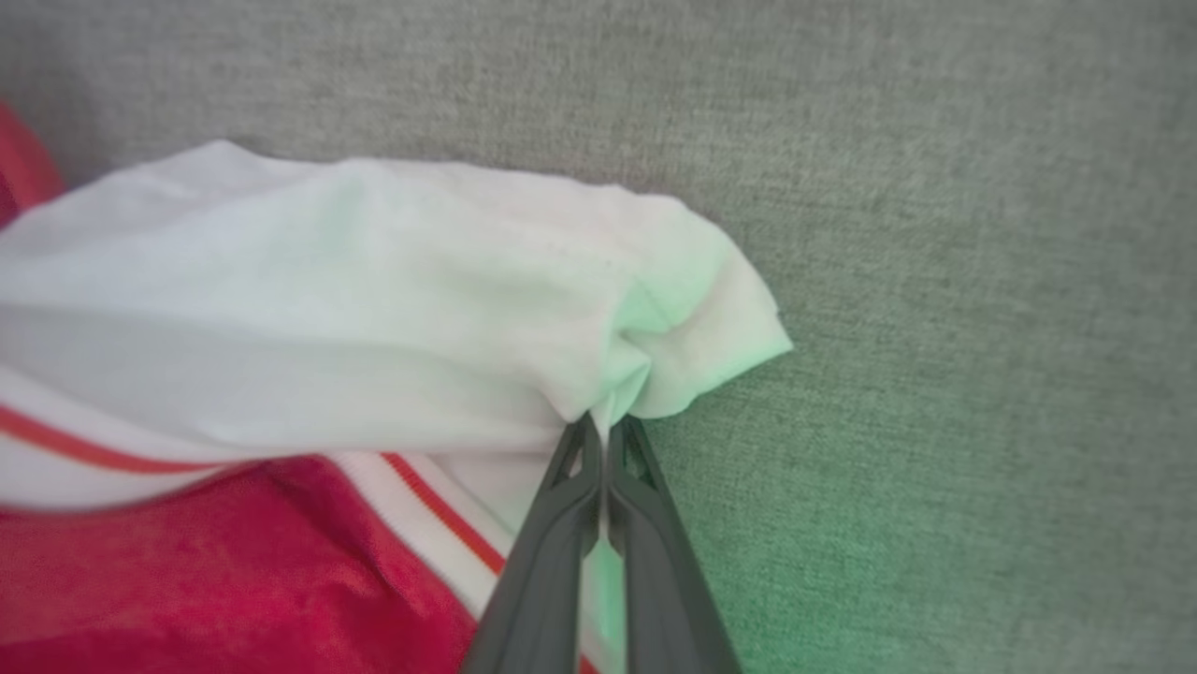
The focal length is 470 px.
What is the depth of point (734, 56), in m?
0.094
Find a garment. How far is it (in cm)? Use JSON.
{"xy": [367, 312], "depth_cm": 9.6}
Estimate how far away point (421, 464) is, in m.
0.100
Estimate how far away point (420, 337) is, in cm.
9.5
